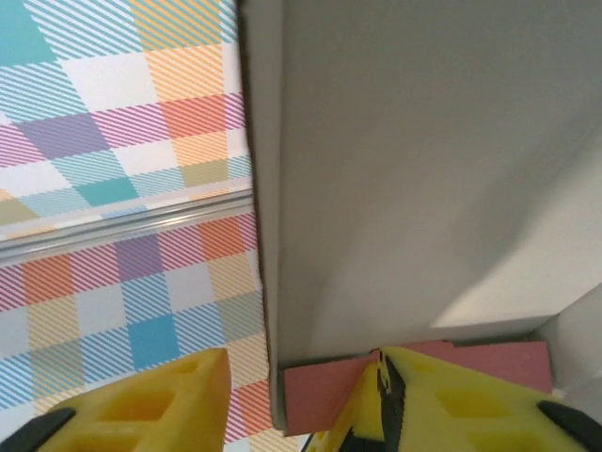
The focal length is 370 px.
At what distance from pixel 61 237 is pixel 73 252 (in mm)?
38

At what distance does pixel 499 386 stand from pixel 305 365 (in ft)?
0.326

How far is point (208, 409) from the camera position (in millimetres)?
76

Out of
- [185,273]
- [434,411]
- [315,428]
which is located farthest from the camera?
[185,273]

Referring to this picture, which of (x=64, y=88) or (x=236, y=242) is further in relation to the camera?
(x=236, y=242)

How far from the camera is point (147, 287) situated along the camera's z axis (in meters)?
0.754

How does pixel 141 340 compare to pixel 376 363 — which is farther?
pixel 141 340

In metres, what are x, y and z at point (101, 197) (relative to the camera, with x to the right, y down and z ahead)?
(-0.359, -0.055, 0.674)

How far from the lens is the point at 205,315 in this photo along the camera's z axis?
2.469ft

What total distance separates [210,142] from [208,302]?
1.093ft

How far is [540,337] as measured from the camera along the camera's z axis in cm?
17.9

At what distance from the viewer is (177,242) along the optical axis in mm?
795

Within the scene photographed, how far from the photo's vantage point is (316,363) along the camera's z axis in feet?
0.543

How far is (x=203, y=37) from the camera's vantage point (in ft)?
1.363

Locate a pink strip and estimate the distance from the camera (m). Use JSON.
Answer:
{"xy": [320, 391], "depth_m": 0.158}

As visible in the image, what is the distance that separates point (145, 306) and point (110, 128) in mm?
378

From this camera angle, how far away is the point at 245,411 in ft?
2.303

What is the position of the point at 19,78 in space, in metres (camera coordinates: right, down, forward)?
(-0.301, -0.161, 0.398)
